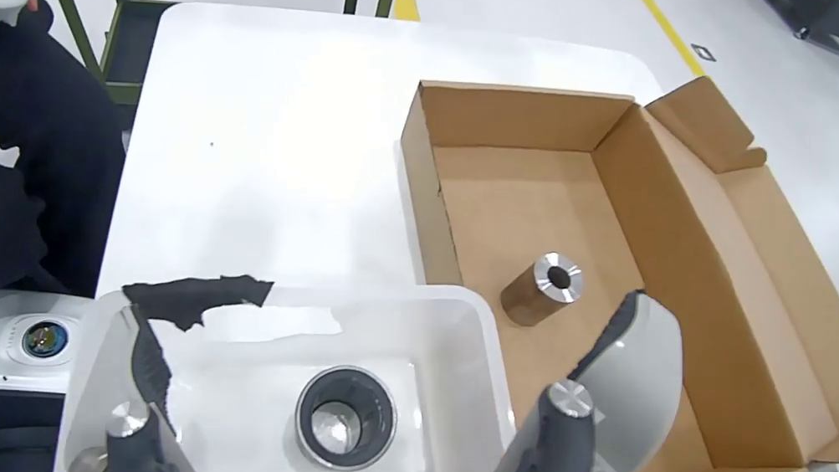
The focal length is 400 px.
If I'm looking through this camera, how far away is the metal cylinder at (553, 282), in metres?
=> approx. 0.283 metres
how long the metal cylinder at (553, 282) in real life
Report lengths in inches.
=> approx. 2.4 inches
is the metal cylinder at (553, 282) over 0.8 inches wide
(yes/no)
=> yes
